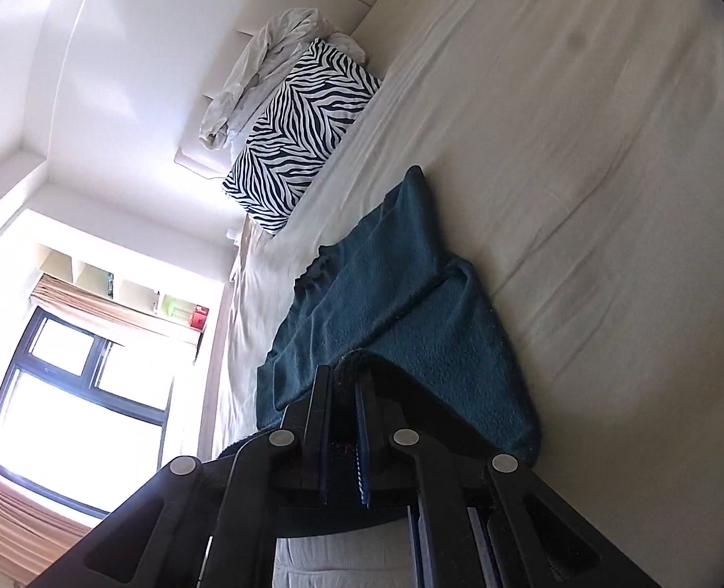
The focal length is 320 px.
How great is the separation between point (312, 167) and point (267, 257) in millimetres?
326

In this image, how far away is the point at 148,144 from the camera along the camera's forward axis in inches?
67.58

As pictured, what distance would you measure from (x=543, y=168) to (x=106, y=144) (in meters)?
2.629

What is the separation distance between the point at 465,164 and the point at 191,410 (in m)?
2.303

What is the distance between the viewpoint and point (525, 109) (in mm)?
265

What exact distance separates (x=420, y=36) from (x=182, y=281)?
7.436 feet

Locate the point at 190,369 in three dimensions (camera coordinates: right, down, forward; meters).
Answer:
(-1.504, 0.671, 2.505)

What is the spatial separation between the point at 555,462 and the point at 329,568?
29.1 cm

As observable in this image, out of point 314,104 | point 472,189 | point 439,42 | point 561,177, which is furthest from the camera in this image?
point 314,104

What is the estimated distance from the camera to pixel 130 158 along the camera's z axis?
174.5 cm

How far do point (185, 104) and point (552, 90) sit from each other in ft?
7.105

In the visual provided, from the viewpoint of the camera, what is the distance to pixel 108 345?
2.199 meters

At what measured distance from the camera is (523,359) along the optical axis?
207mm

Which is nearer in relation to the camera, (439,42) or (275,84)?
(439,42)

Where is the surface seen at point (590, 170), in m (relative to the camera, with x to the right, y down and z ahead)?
(0.180, -0.095, 0.191)

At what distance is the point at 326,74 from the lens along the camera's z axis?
0.731 metres

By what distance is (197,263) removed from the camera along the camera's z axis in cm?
220.4

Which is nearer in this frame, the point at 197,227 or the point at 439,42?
the point at 439,42

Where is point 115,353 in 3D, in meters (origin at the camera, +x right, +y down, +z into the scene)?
(-2.186, 0.539, 2.210)

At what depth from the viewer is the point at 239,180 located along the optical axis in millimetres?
971

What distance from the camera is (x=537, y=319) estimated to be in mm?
208

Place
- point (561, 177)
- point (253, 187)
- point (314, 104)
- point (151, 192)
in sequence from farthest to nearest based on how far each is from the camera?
point (151, 192)
point (253, 187)
point (314, 104)
point (561, 177)

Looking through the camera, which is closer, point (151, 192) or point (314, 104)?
point (314, 104)
